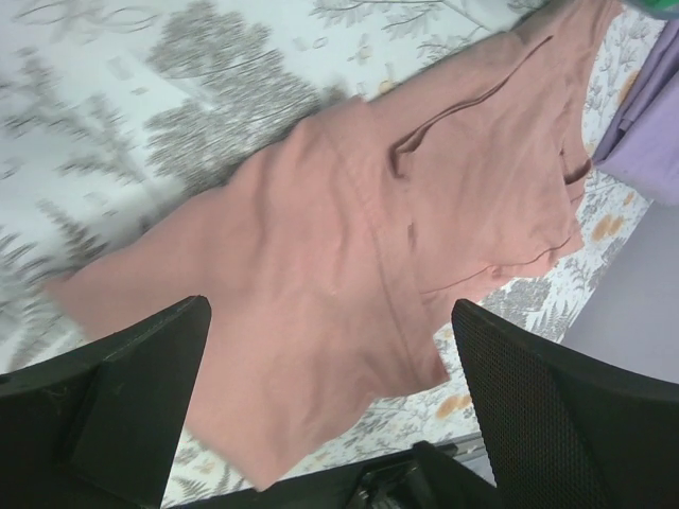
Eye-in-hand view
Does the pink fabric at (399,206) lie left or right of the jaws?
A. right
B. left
A. right
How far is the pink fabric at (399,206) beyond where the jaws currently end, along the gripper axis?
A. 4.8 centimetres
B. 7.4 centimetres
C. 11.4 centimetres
C. 11.4 centimetres
